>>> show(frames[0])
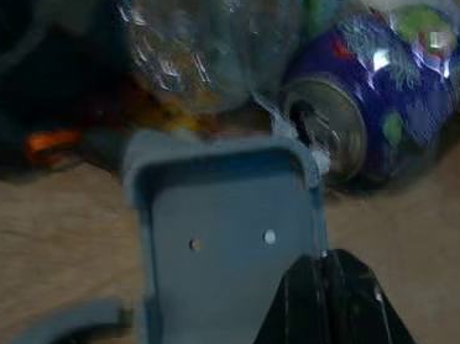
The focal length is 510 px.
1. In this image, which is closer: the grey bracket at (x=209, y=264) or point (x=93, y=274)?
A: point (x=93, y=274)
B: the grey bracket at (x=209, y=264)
B
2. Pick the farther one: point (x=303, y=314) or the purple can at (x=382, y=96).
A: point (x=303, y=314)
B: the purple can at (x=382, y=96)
B
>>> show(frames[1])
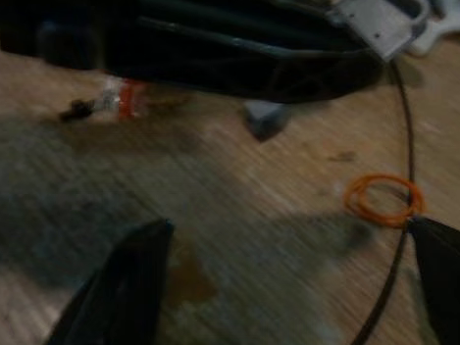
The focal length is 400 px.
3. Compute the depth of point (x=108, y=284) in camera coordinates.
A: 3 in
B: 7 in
A
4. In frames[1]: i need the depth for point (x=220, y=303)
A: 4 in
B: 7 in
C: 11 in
A
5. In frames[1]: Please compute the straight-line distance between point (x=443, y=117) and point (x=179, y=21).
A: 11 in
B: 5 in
B
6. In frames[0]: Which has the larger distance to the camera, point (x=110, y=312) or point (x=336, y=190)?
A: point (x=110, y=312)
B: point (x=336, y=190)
B
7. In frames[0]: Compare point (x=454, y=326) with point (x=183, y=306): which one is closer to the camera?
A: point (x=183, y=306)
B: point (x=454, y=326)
A
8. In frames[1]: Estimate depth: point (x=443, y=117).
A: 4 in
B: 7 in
B
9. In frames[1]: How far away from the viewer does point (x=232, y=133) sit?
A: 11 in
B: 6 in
B
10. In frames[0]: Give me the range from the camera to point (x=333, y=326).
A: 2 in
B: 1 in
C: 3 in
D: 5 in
C
